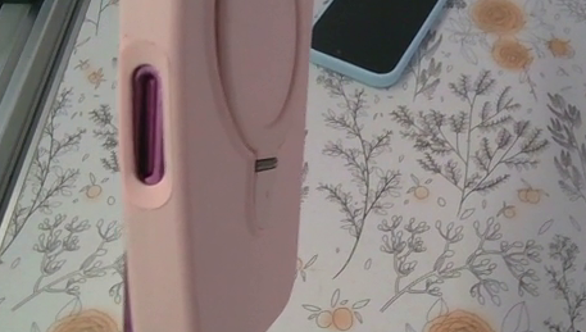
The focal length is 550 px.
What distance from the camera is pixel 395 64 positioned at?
0.38 meters

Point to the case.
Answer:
(207, 105)

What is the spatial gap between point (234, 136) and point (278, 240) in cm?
4.1

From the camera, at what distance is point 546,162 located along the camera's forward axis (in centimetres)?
33.9

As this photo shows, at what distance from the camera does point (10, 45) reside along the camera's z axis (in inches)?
17.00

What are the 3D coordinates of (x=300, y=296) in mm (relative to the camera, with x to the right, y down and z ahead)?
(5, 73, 308)

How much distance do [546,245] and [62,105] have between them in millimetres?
331

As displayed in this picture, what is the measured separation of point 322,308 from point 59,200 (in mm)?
177

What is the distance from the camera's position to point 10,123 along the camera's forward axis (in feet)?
1.29

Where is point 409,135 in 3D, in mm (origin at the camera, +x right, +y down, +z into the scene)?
(78, -20, 361)

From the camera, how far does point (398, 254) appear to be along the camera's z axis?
1.035 feet

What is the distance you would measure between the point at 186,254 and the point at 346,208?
247 mm

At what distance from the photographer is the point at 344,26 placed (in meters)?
0.40

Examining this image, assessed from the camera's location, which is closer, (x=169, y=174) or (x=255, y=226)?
(x=169, y=174)

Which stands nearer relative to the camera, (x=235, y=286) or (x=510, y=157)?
(x=235, y=286)

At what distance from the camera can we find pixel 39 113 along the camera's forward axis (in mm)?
398

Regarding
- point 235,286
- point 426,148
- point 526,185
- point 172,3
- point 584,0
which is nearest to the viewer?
point 172,3

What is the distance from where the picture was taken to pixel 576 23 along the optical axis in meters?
0.40
